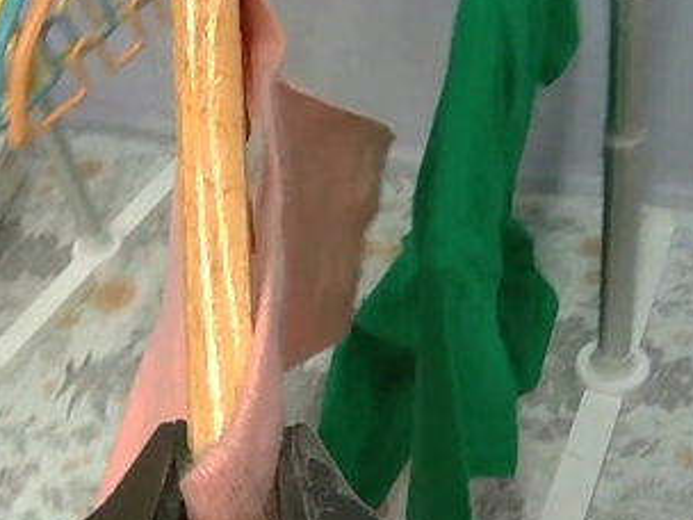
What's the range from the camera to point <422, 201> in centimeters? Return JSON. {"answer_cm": 42.8}
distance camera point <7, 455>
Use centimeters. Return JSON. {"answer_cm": 76.4}
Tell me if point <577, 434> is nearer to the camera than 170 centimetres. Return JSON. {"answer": true}
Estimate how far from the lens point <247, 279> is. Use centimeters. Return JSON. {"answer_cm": 13.6}
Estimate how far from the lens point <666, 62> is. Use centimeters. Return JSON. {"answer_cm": 81.9}
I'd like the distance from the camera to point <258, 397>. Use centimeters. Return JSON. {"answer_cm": 12.5}
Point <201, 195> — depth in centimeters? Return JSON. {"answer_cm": 13.8}
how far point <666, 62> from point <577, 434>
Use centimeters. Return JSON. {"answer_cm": 34.0}
